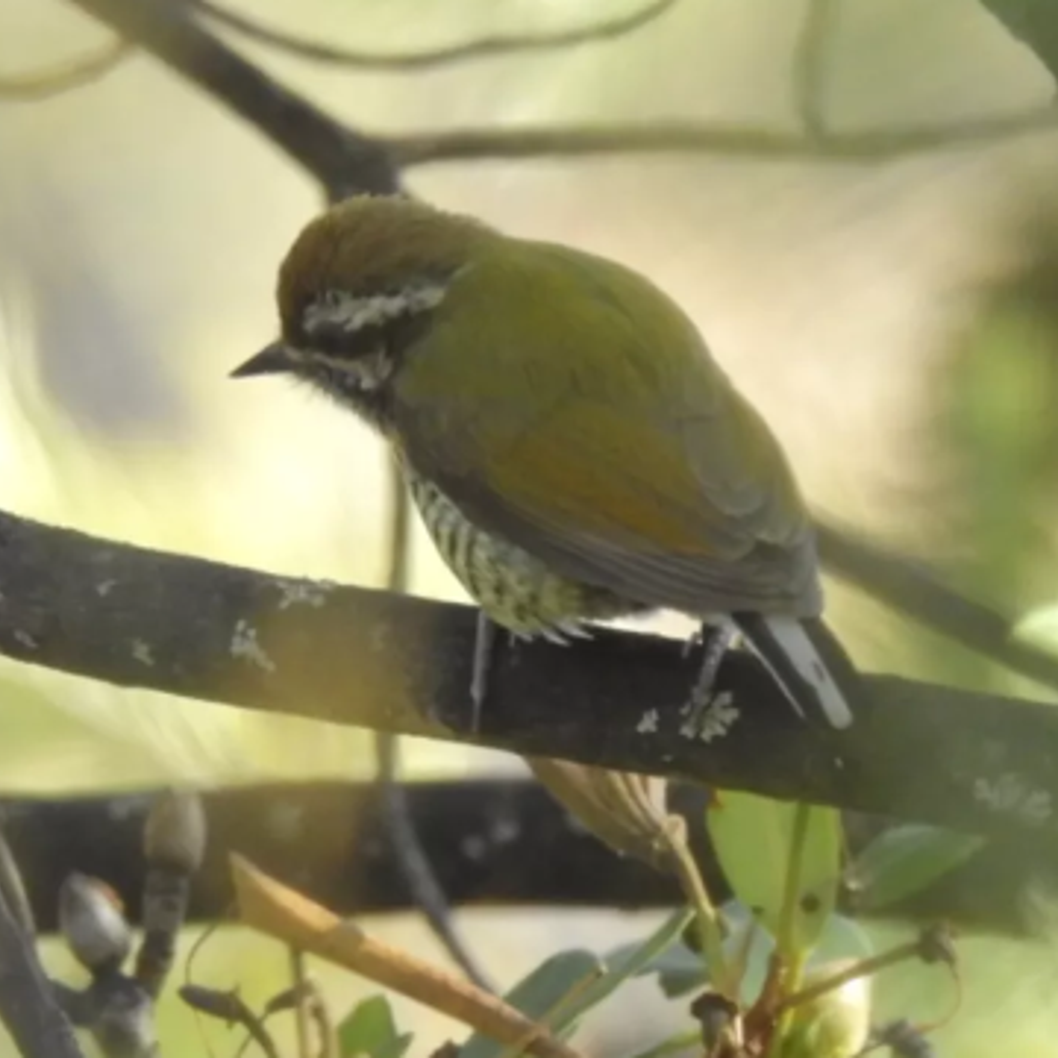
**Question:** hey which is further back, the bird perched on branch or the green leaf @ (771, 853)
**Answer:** bird perched on branch

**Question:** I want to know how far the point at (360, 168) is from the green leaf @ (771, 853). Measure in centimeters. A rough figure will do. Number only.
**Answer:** 18

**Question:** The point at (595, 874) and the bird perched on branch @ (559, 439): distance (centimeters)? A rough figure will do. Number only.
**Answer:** 10

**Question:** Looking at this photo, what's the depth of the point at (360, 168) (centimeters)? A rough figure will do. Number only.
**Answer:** 49

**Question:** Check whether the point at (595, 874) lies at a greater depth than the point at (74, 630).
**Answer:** yes

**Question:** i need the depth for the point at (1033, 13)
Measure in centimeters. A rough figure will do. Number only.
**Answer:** 35

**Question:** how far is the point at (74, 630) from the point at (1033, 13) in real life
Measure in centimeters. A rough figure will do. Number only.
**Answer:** 13

